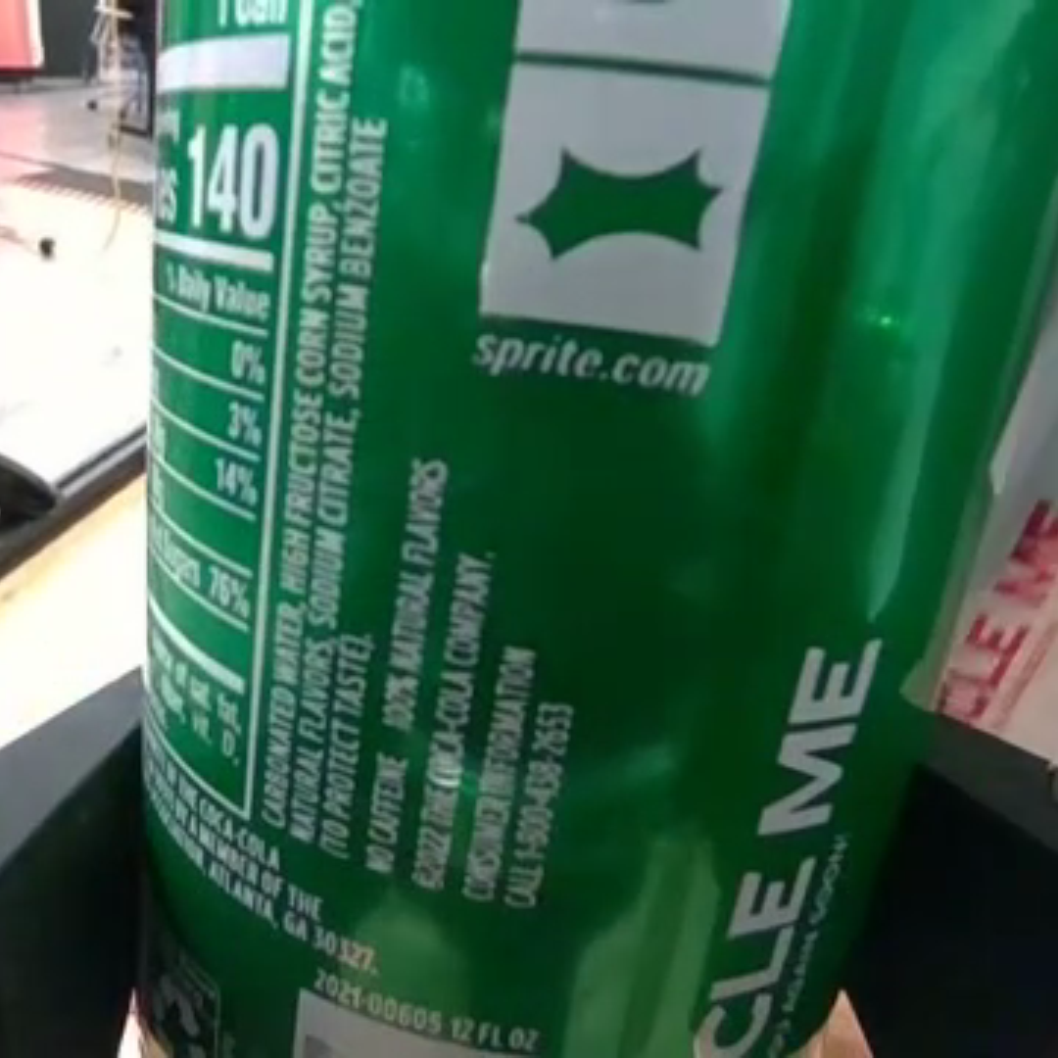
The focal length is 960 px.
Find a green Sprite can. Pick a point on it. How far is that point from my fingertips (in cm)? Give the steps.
Where the fingertips would meet: at (476, 703), depth: about 11.0 cm
Green Sprite can: at (606, 251), depth: about 5.2 cm
Ahead = object depth - fingertip depth = 5.2 - 11.0 = -5.8 cm
Right of the fingertips: about 0.2 cm
Down from the fingertips: about -3.5 cm
Straight-line distance = sqrt(ahead^2 + right^2 + down^2) = sqrt((-5.8)^2 + 0.2^2 + (-3.5)^2) = 6.8 cm
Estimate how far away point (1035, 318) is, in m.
0.061
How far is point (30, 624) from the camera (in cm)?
43.6
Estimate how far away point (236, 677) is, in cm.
6.5
